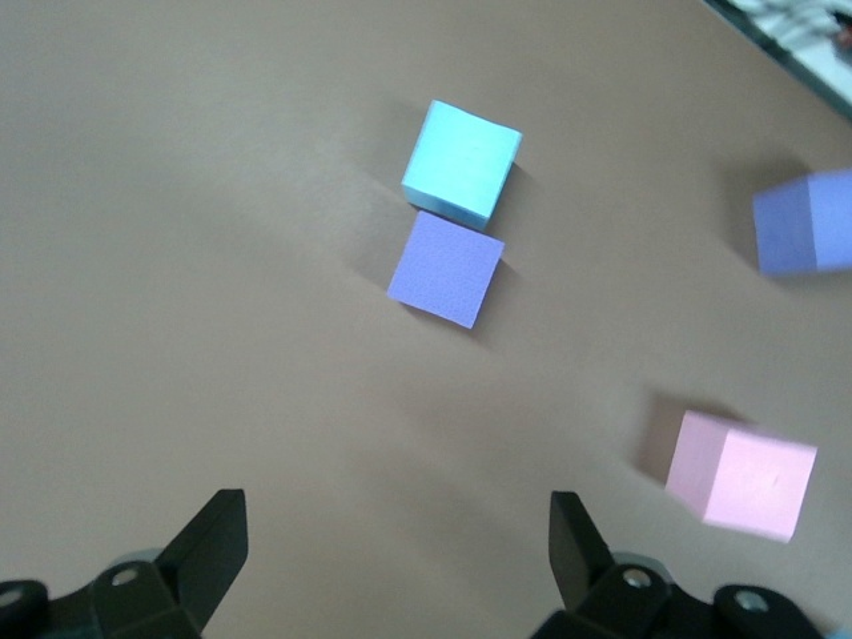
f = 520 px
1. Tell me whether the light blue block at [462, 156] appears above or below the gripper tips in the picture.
Above
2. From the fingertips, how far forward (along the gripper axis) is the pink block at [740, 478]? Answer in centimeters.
17.0 centimeters
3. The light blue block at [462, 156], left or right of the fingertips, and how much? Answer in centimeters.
3.1 centimeters to the right
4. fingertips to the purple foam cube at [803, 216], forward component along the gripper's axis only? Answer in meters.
0.187 meters
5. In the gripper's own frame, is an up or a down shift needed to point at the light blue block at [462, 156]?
Up
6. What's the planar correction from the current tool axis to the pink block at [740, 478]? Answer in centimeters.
21.5 centimeters to the right, 5.4 centimeters down
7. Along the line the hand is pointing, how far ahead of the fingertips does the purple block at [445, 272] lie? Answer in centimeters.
18.2 centimeters
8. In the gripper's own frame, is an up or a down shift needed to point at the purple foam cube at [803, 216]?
Up
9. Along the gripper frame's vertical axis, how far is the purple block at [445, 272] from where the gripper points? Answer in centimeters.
8.1 centimeters up
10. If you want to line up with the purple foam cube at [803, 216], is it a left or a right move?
Right
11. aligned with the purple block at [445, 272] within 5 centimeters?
No
